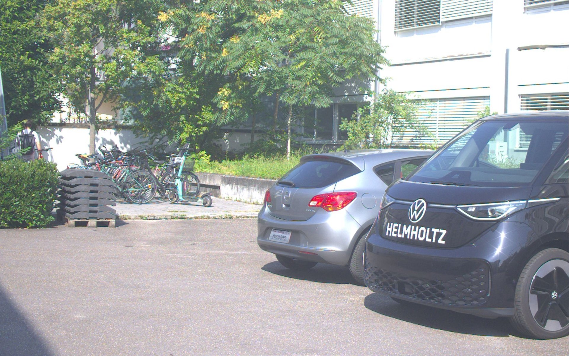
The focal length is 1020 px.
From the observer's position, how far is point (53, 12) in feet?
80.7

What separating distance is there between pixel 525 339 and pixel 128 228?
33.7ft

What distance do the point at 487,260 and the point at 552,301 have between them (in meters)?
0.64

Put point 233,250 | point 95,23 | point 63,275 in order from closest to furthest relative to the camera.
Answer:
point 63,275
point 233,250
point 95,23

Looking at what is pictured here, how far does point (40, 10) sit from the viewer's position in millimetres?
29983

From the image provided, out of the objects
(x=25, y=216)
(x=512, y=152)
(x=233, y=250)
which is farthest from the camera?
(x=25, y=216)

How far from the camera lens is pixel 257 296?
10023 mm

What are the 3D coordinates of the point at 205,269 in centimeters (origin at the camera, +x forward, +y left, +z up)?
(1196, 90, -111)

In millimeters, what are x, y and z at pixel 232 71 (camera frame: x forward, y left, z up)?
(25573, 1260, 2561)

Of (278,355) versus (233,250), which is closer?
(278,355)

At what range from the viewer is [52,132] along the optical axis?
29844 mm

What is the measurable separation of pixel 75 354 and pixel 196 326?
56.7 inches

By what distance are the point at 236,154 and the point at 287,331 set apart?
23.0m

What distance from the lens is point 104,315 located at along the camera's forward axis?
8.66 metres

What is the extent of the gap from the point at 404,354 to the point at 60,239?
8.82 meters

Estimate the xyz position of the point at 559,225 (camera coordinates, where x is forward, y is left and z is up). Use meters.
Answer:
(8.07, -2.20, -0.41)

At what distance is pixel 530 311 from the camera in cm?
796

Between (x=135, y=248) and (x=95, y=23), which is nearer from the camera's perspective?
(x=135, y=248)

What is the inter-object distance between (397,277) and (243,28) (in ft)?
59.5

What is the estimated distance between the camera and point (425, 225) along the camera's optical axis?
8541 mm

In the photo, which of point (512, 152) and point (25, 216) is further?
point (25, 216)

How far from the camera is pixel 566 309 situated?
815 centimetres

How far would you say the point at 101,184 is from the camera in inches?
685
